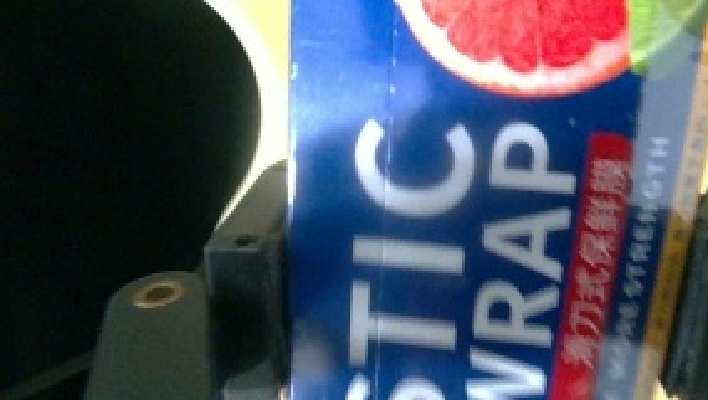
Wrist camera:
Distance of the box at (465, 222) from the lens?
~70 millimetres
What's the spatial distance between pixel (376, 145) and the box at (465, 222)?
~15 millimetres
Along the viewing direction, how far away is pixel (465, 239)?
~71 millimetres
